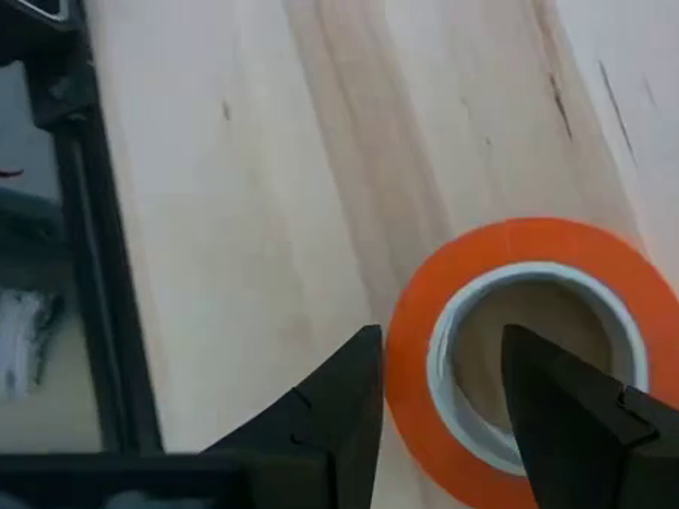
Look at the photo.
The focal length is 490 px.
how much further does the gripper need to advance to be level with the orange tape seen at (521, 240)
0.6 cm
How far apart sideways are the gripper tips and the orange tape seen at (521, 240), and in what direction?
right: 1.4 cm
